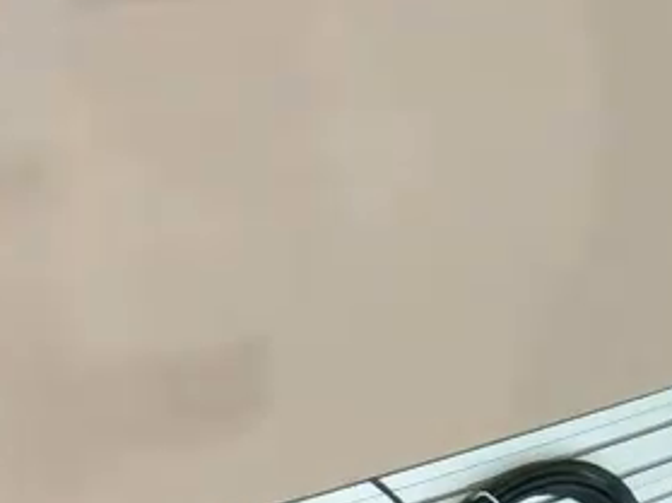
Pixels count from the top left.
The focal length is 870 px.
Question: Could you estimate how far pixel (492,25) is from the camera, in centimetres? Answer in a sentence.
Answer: Pixel (492,25) appears at a camera distance of 40.7 cm.

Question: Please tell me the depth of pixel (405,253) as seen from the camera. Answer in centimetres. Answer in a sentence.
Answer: Pixel (405,253) has a depth from the camera of 41.1 cm.

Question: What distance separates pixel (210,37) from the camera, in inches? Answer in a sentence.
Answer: The range from the camera to pixel (210,37) is 15.0 in.

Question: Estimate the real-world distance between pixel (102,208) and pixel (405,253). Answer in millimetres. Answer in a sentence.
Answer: The actual distance between pixel (102,208) and pixel (405,253) is close to 142 mm.

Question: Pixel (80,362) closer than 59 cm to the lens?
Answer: Yes

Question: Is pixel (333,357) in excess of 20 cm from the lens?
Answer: Yes

